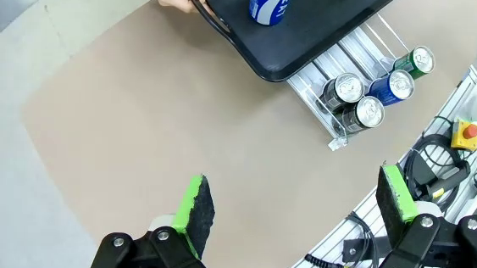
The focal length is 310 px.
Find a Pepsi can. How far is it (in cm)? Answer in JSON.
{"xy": [392, 89], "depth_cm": 48.4}
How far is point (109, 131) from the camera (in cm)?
52.3
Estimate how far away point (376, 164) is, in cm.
59.7
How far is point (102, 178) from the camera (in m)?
0.50
